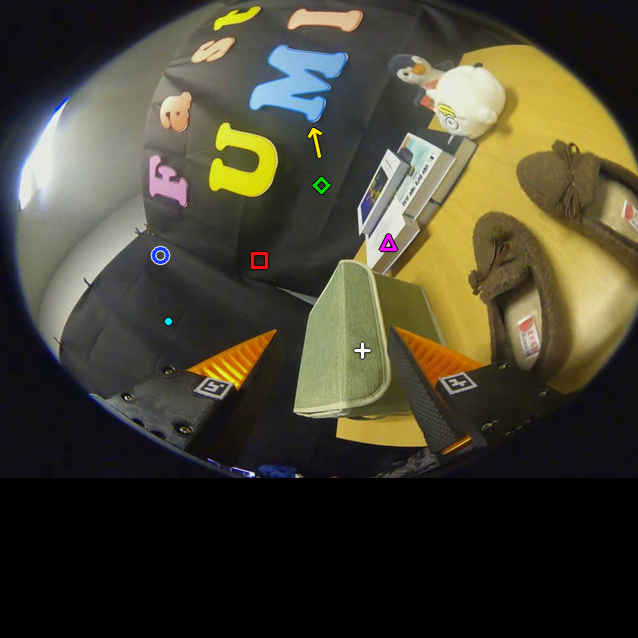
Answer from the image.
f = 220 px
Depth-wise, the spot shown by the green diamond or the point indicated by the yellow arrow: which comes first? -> the point indicated by the yellow arrow
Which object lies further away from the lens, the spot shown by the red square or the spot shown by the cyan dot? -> the spot shown by the red square
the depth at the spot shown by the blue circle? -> around 99.2 centimetres
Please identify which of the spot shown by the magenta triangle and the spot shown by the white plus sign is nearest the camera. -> the spot shown by the white plus sign
